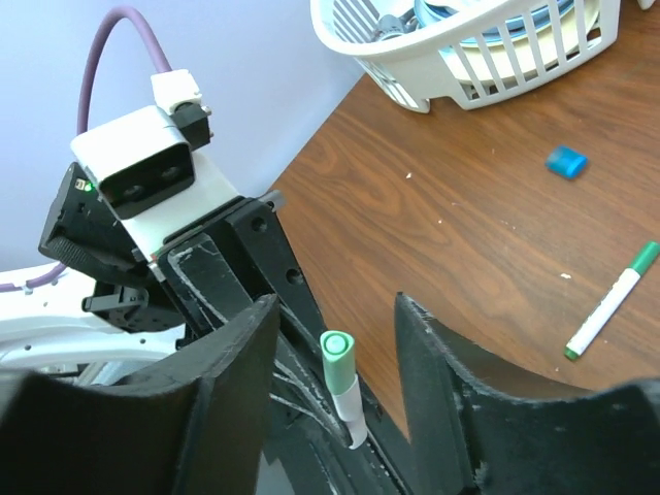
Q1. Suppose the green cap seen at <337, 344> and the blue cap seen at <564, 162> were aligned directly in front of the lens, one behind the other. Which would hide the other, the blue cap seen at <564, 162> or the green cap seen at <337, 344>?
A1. the green cap

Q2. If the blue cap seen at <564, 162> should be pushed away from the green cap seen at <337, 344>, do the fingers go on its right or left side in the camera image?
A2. left

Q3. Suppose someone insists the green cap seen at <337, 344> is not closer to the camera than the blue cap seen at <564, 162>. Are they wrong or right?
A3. wrong

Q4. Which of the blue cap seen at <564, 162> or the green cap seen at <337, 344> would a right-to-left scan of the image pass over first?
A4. the blue cap

